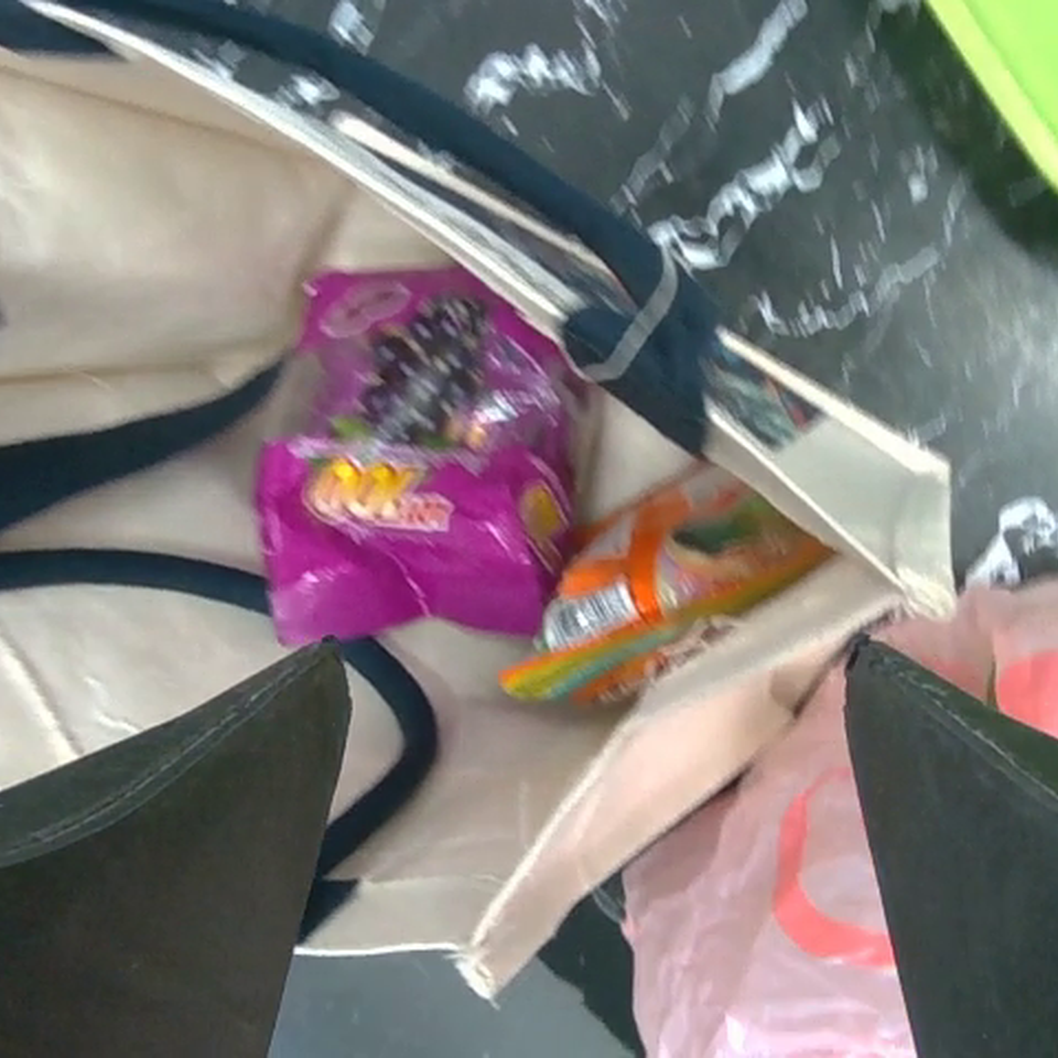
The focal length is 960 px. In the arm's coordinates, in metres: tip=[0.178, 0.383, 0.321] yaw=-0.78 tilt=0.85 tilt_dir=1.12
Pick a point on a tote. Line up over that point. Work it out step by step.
Tote: at (100, 188)
Spot straight below the gripper: (778, 556)
Offset right in the picture ~ -0.221 m
Offset up in the picture ~ 0.125 m
Picture right, in the arm's axes = (cos(yaw), sin(yaw)) = (cos(-0.78), sin(-0.78)) = (0.711, -0.703)
Picture up, in the arm's axes = (-sin(yaw), cos(yaw)) = (0.703, 0.711)
Move = offset right * picture right + offset up * picture up = -0.221 * (0.711, -0.703) + 0.125 * (0.703, 0.711) = (-0.069, 0.244) m
Target = tip + move = (0.178, 0.383) + (-0.069, 0.244) = (0.109, 0.627) m
Length of the move = sqrt((-0.069)**2 + 0.244**2) = 0.254 m
Lined up before the move (within 0.02 m)? 0.254 >= 0.02, so no
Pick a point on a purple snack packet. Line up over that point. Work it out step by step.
Purple snack packet: at (419, 474)
Spot straight below the gripper: (778, 556)
Offset right in the picture ~ -0.150 m
Offset up in the picture ~ 0.027 m
Picture right, in the arm's axes = (cos(yaw), sin(yaw)) = (cos(-0.78), sin(-0.78)) = (0.711, -0.703)
Picture up, in the arm's axes = (-sin(yaw), cos(yaw)) = (0.703, 0.711)
Move = offset right * picture right + offset up * picture up = -0.150 * (0.711, -0.703) + 0.027 * (0.703, 0.711) = (-0.088, 0.125) m
Target = tip + move = (0.178, 0.383) + (-0.088, 0.125) = (0.090, 0.508) m
Length of the move = sqrt((-0.088)**2 + 0.125**2) = 0.153 m
Lined up before the move (within 0.02 m)? 0.153 >= 0.02, so no
